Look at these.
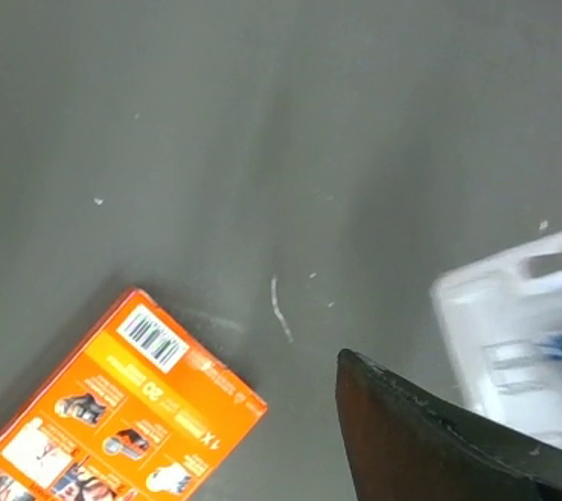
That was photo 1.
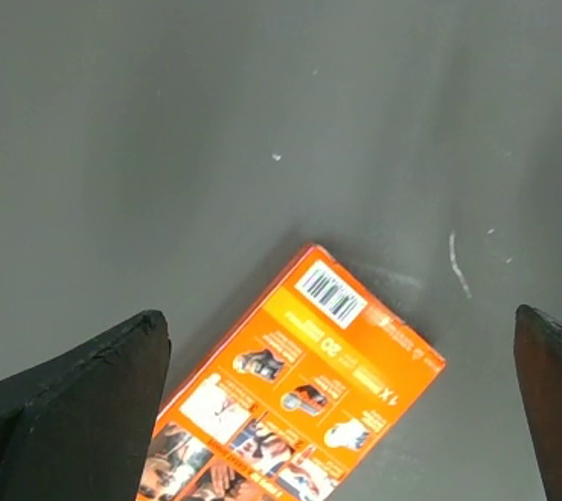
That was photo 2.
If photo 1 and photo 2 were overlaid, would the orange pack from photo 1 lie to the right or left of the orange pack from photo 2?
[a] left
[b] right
[a] left
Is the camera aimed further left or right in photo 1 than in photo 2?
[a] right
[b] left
[a] right
